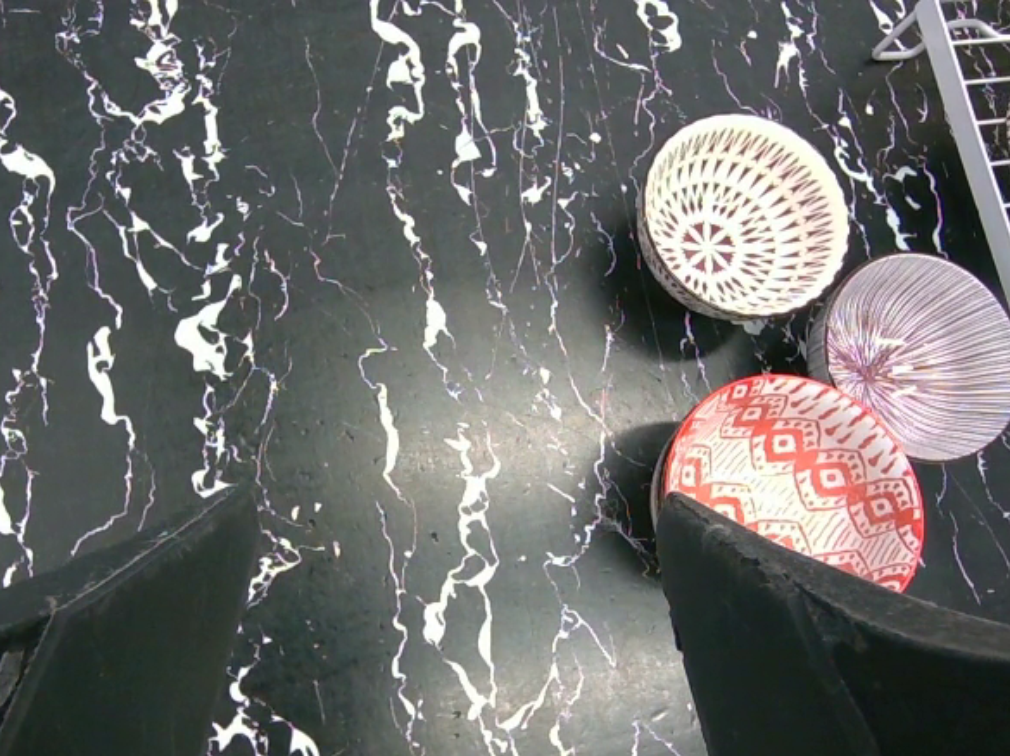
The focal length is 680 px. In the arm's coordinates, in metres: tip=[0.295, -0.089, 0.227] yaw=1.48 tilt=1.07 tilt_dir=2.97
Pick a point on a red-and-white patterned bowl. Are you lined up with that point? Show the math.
Red-and-white patterned bowl: pixel (779, 453)
Where the gripper would land if it went straight down: (405, 530)
Offset right in the image: about 0.189 m
Offset up in the image: about 0.039 m
Image right, in the arm's axes = (cos(yaw), sin(yaw)) = (cos(1.48), sin(1.48)) = (0.091, 0.996)
Image up, in the arm's axes = (-sin(yaw), cos(yaw)) = (-0.996, 0.091)
Move = offset right * image right + offset up * image up = 0.189 * (0.091, 0.996) + 0.039 * (-0.996, 0.091) = (-0.022, 0.192) m
Target = tip + move = (0.295, -0.089) + (-0.022, 0.192) = (0.273, 0.103) m
Length of the move = sqrt((-0.022)^2 + 0.192^2) = 0.193 m
Lined up (within 0.02 m)? 0.193 >= 0.02, so no
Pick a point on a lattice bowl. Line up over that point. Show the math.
Lattice bowl: pixel (741, 220)
Where the gripper would land if it went straight down: (405, 530)
Offset right in the image: about 0.190 m
Offset up in the image: about 0.178 m
Image right, in the arm's axes = (cos(yaw), sin(yaw)) = (cos(1.48), sin(1.48)) = (0.091, 0.996)
Image up, in the arm's axes = (-sin(yaw), cos(yaw)) = (-0.996, 0.091)
Move = offset right * image right + offset up * image up = 0.190 * (0.091, 0.996) + 0.178 * (-0.996, 0.091) = (-0.160, 0.205) m
Target = tip + move = (0.295, -0.089) + (-0.160, 0.205) = (0.135, 0.116) m
Length of the move = sqrt((-0.160)^2 + 0.205^2) = 0.260 m
Lined up before moving (within 0.02 m)? 0.260 >= 0.02, so no
